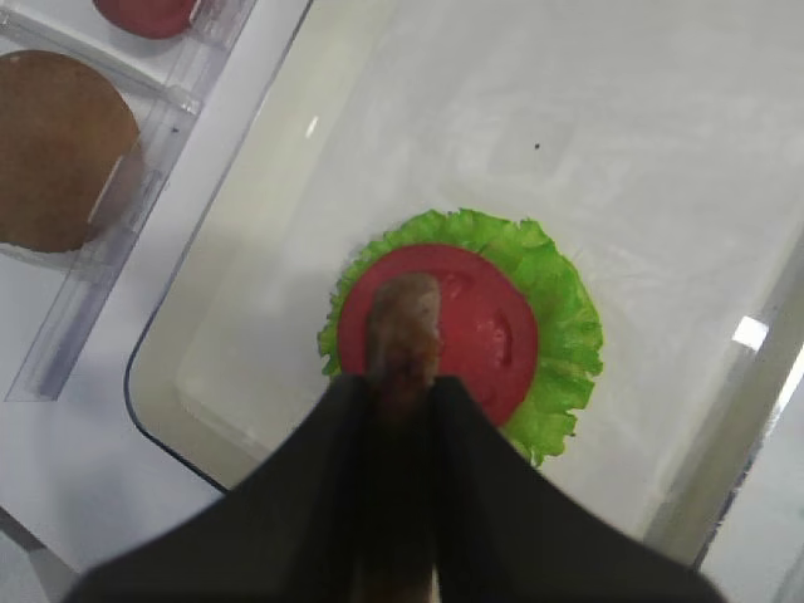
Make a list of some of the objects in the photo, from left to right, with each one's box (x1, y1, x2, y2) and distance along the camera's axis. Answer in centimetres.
1. brown burger patty: [0, 50, 138, 253]; 28.8 cm
2. clear plastic container: [0, 0, 254, 401]; 34.5 cm
3. white tray: [129, 0, 804, 536]; 26.3 cm
4. green lettuce leaf: [318, 210, 603, 465]; 24.4 cm
5. red tomato slice: [338, 244, 538, 426]; 24.6 cm

